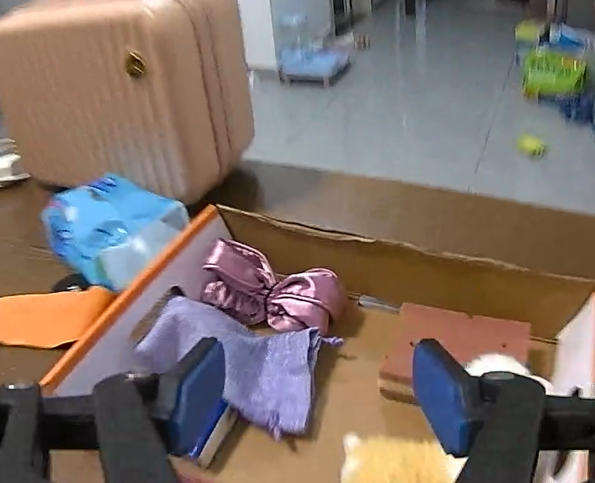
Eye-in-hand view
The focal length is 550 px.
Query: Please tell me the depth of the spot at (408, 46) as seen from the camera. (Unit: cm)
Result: About 322.2 centimetres from the camera.
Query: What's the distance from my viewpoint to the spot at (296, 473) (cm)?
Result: 33.8 centimetres from the camera.
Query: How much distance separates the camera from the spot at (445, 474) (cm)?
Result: It's roughly 26.7 centimetres from the lens.
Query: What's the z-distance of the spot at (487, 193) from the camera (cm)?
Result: Maybe 189.8 centimetres.
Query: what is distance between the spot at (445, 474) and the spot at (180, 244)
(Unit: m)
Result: Straight line: 0.272 metres.
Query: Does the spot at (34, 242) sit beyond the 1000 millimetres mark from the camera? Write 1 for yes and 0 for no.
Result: 0
